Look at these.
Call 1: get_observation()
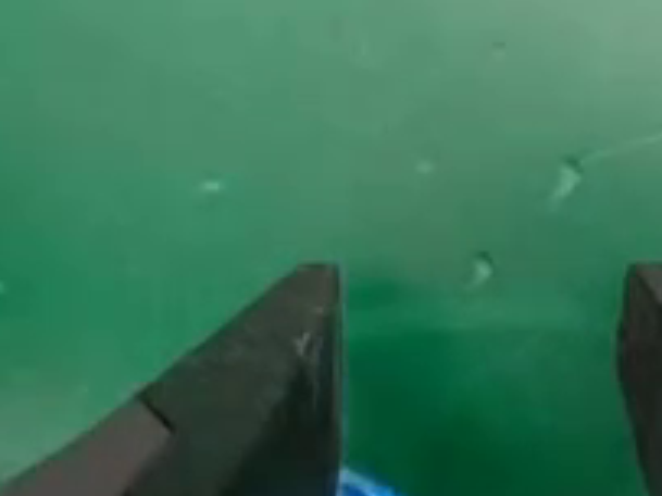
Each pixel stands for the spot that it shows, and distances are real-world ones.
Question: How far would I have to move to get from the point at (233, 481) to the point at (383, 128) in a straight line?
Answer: 59 millimetres

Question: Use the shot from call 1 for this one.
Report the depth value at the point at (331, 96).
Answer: 117 millimetres

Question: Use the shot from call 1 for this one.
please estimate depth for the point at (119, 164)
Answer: 124 millimetres

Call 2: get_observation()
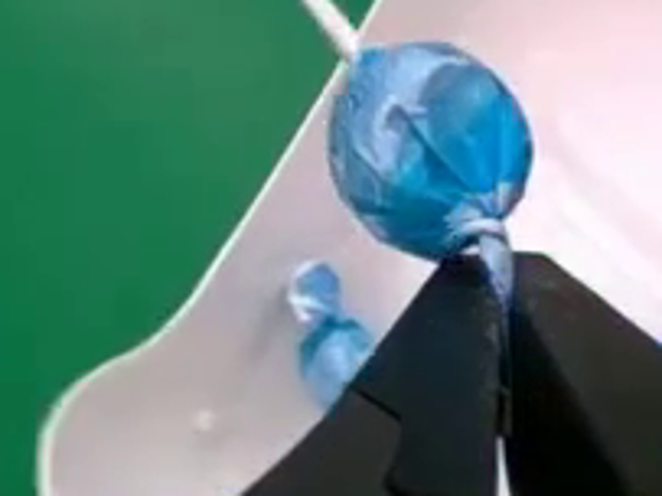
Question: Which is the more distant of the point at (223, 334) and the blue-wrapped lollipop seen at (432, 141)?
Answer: The point at (223, 334)

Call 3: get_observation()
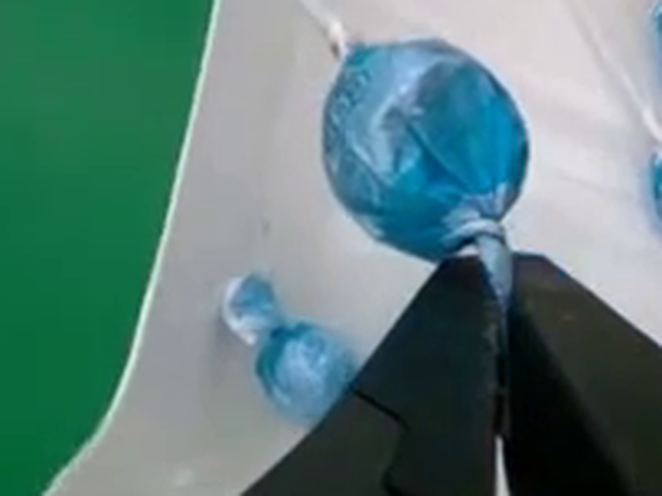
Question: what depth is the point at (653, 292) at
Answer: 236 millimetres

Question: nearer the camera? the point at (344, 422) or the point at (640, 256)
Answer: The point at (344, 422)

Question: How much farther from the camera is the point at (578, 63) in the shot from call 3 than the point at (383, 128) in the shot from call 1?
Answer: 132 millimetres

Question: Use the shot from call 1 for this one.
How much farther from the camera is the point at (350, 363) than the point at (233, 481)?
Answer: 52 millimetres

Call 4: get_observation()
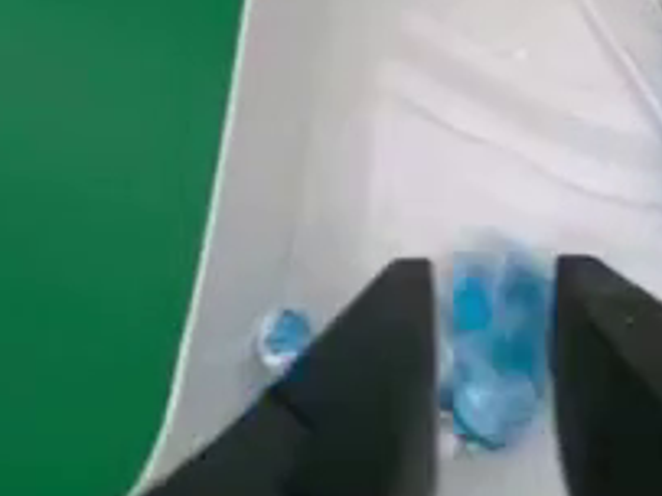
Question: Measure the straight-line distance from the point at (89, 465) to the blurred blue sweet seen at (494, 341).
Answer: 106 millimetres

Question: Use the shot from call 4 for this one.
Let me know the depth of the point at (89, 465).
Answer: 270 millimetres

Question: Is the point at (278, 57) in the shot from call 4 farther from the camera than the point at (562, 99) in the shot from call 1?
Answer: Yes

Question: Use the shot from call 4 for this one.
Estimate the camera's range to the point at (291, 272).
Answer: 256 millimetres

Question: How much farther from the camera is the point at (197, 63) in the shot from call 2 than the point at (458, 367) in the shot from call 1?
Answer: 195 millimetres

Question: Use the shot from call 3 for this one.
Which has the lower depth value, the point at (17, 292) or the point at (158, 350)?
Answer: The point at (158, 350)

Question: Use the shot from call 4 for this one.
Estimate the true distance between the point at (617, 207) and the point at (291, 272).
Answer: 78 millimetres

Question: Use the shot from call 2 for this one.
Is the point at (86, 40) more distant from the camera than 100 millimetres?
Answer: Yes

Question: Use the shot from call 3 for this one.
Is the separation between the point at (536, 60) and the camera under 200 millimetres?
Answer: No

